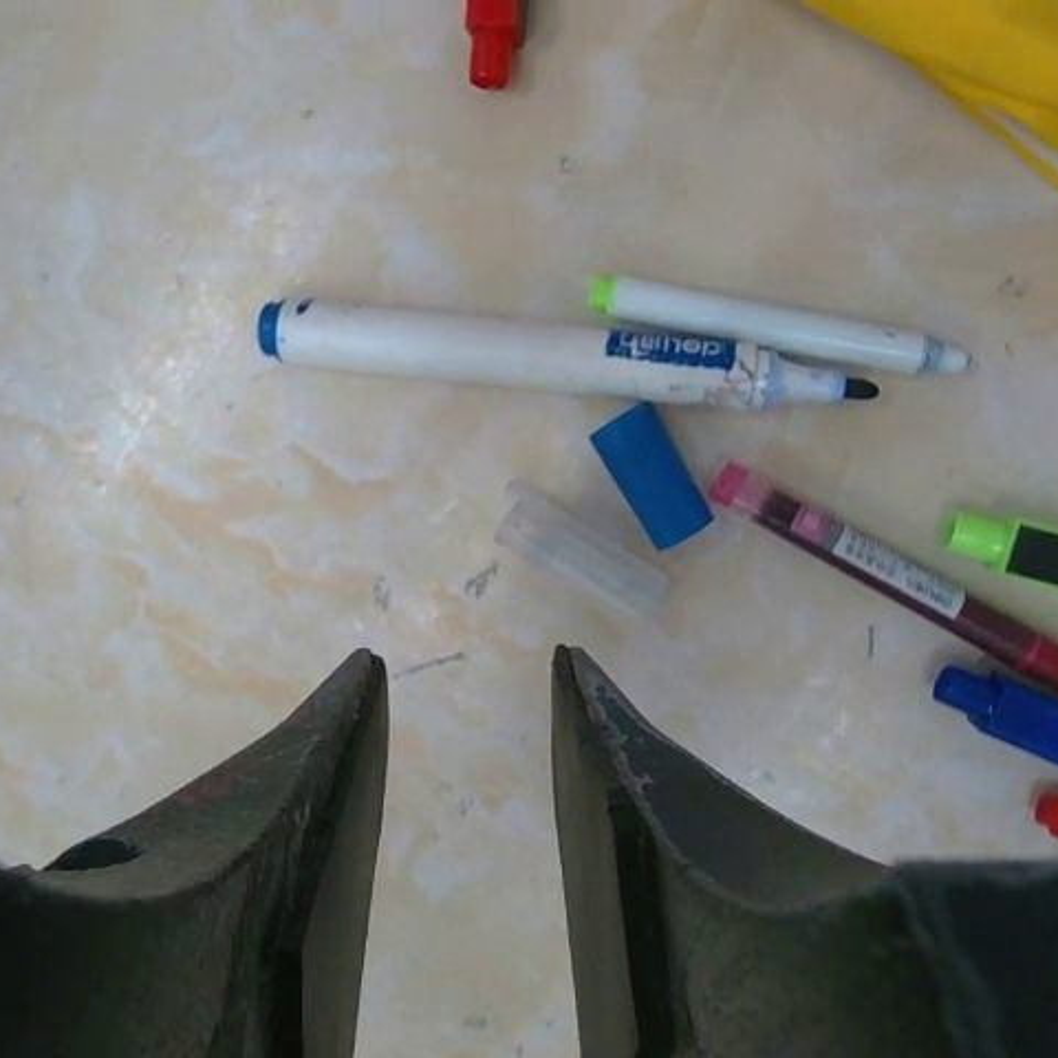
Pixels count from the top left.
**What's your best estimate of how long the blue cap located at 651,472 is?
(A) 1.7 centimetres (B) 3.1 centimetres**
(B) 3.1 centimetres

**What's the actual width across the blue cap located at 651,472? I need it in cm.**
1.5 centimetres

**depth of the maroon pen located at 948,600
(A) 39.8 centimetres (B) 5.4 centimetres (C) 20.5 centimetres (D) 10.5 centimetres**
(C) 20.5 centimetres

**Please determine how far apart the maroon pen located at 948,600 and the blue cap located at 651,472 are.
(A) 20.3 centimetres (B) 7.0 centimetres (C) 11.9 centimetres**
(B) 7.0 centimetres

